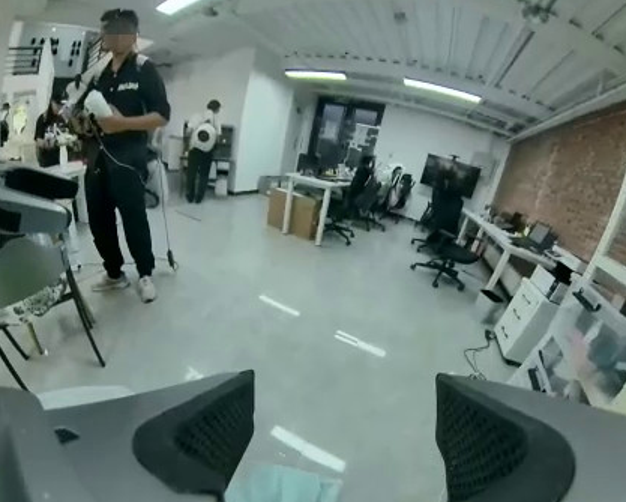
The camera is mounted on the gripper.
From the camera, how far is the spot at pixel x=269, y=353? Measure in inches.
roughly 46.5 in
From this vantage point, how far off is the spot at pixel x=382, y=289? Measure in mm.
roughly 2019 mm
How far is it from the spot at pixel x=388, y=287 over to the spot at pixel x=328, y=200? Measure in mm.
roughly 1138 mm
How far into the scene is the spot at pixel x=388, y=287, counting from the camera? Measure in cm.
roughly 205.1 cm
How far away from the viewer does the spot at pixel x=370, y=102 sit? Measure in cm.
roughly 483.6 cm
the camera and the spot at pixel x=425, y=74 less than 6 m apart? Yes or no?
yes
